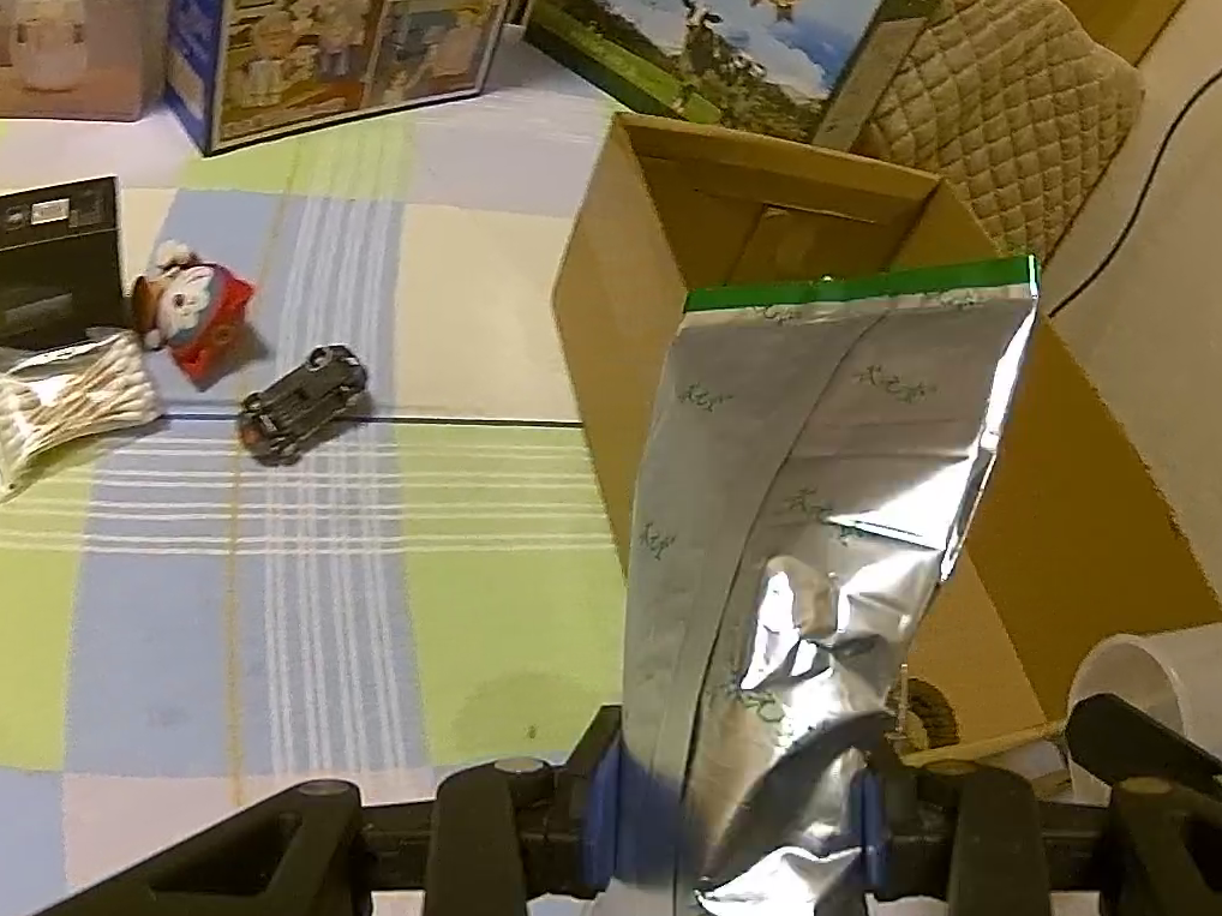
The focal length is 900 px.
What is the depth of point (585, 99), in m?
0.650
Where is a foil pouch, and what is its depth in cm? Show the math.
Position in the image: (826, 424)
Opposite edges: (630, 567), (912, 637)
Apparent span = sqrt((912 - 630)^2 + (637 - 567)^2) = 291 px
Physical span: about 4.4 cm
Distance = focal length * physical span / apparent span = 900 * 4.4 / 291 = 13.6 cm
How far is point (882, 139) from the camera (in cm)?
81.4
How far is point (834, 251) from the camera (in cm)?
52.6
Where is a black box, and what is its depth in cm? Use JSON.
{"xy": [27, 268], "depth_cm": 28.7}
